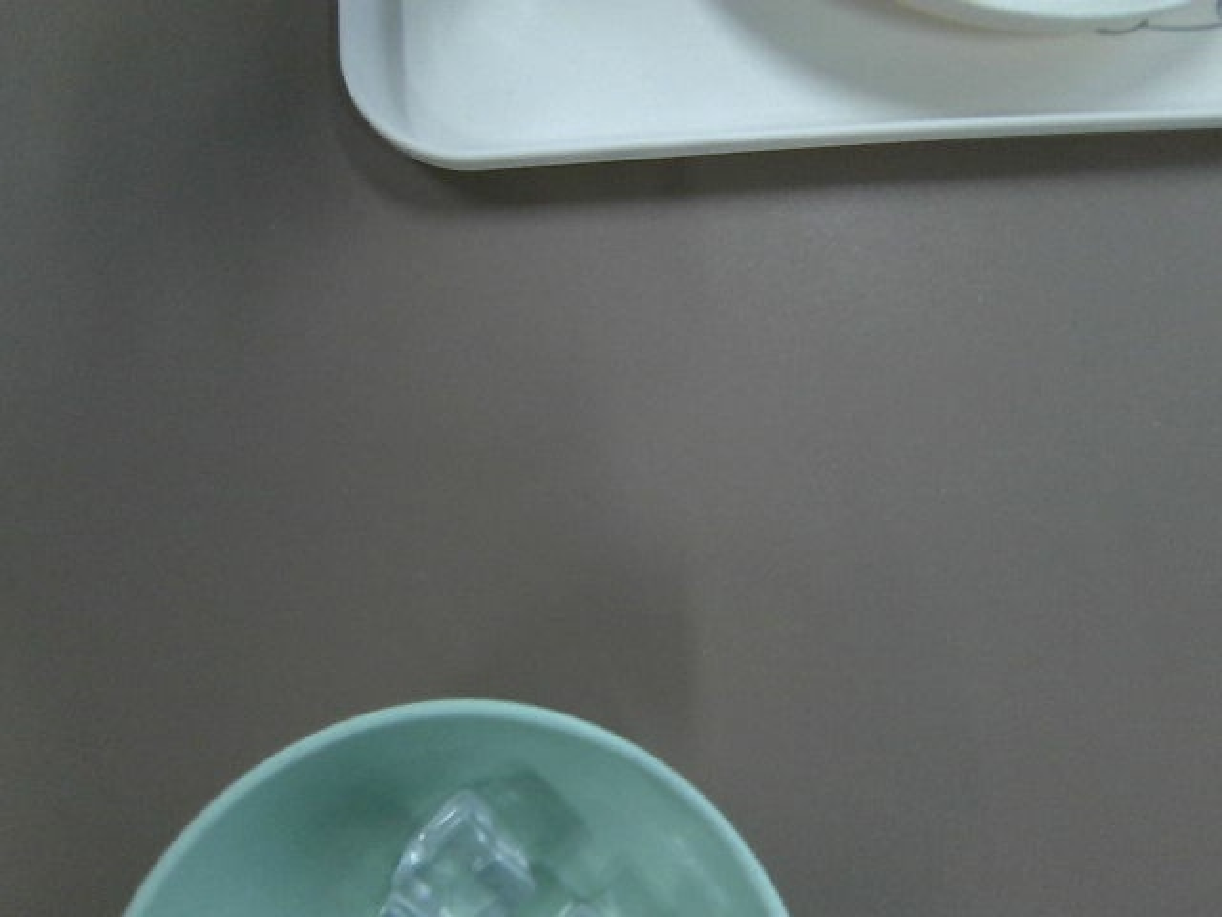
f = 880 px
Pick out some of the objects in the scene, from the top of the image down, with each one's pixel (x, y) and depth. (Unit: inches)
- white tray: [449, 83]; 9.8 in
- clear ice cube: [463, 862]; 8.3 in

